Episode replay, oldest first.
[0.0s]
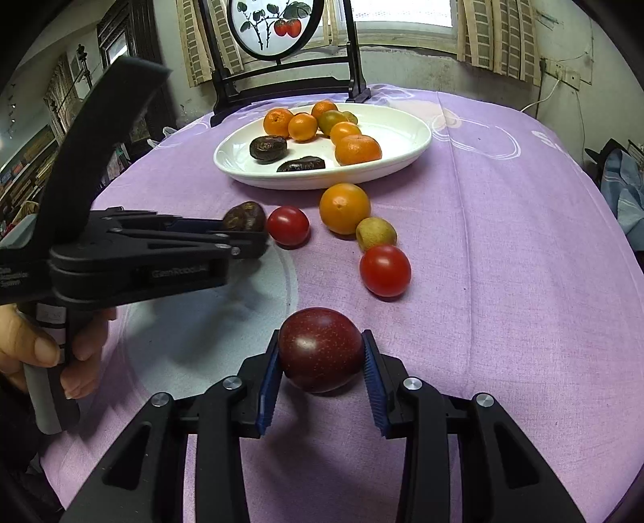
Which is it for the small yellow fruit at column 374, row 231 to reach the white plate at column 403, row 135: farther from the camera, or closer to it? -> Farther
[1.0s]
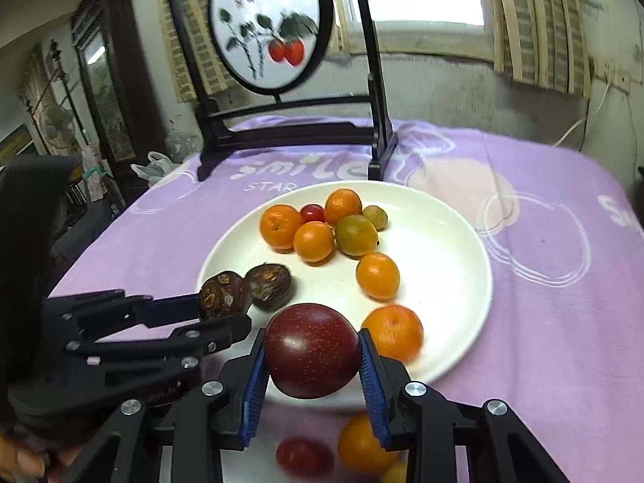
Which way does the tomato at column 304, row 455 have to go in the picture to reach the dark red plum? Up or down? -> Up
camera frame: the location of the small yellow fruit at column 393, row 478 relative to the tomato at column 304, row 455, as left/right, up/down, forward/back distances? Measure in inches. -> 2.0 inches right, 0.3 inches down, 0.7 inches back
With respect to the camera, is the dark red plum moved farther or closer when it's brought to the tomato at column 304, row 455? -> Farther
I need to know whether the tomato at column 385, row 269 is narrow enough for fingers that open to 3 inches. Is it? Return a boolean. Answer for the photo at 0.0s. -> True
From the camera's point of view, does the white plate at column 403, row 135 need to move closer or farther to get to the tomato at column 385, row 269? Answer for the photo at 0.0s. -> Closer
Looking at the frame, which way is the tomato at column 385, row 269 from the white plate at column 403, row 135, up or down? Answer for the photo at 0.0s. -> Down
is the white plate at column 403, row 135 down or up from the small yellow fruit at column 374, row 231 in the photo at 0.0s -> Up
